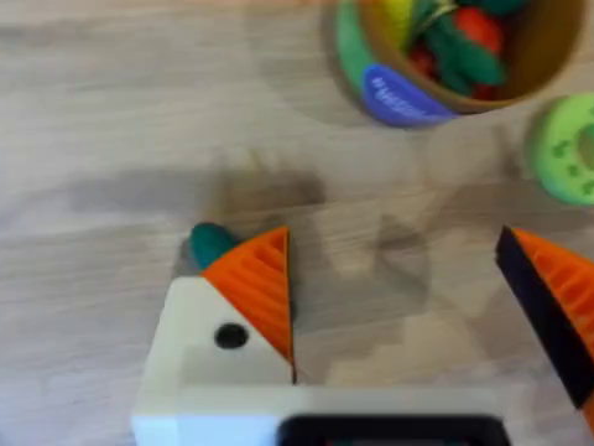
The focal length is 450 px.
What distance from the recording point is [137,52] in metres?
0.302

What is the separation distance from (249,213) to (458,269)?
16.6cm

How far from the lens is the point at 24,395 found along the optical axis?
0.279m

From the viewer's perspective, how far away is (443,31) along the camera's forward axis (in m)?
0.266

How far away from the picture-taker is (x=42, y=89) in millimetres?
287

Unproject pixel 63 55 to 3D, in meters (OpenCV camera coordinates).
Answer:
(-0.151, -0.109, 0.291)

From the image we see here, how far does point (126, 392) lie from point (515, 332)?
0.292 meters

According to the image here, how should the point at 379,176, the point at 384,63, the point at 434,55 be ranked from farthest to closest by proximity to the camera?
the point at 379,176 → the point at 434,55 → the point at 384,63

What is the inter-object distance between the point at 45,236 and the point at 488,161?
1.065ft

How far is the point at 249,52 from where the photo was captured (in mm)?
319

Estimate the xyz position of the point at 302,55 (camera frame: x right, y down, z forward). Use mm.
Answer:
(4, -122, 328)

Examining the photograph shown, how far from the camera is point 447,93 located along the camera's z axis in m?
0.243

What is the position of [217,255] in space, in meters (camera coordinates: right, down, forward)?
(-0.049, 0.020, 0.277)

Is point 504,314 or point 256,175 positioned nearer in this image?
point 256,175

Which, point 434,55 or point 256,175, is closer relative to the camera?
point 434,55

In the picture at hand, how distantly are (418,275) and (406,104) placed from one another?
5.14 inches

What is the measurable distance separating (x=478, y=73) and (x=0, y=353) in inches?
13.04

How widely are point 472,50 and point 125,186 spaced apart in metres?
0.228

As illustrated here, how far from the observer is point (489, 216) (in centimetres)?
35.6

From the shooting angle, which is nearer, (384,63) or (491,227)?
(384,63)

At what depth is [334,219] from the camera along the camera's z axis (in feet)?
1.074

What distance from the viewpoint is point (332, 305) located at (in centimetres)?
32.4

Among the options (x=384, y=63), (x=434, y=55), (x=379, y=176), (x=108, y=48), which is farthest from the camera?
(x=379, y=176)
